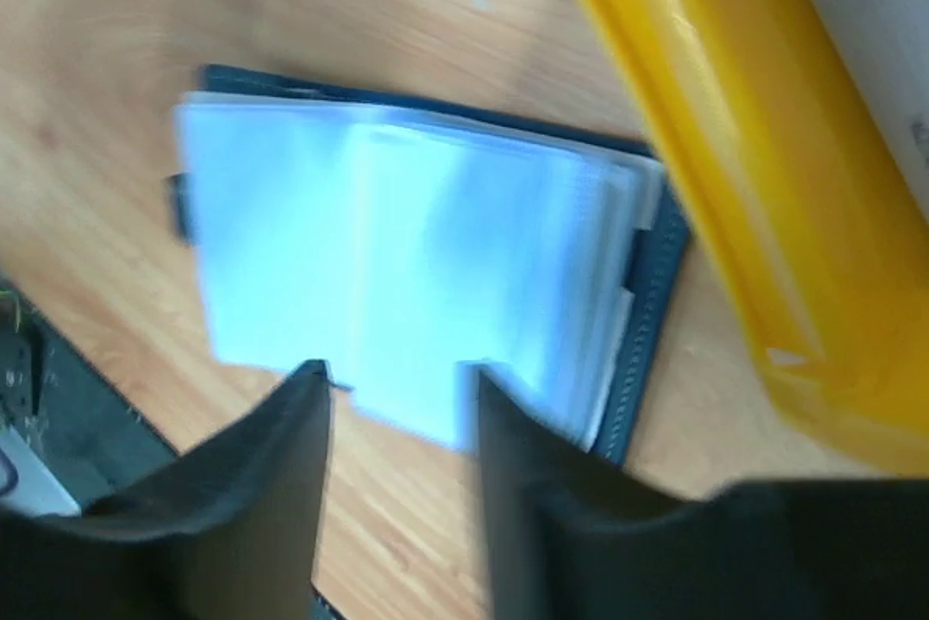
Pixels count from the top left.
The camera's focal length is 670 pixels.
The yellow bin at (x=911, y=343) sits 10.0 cm from the gripper's fingertips.
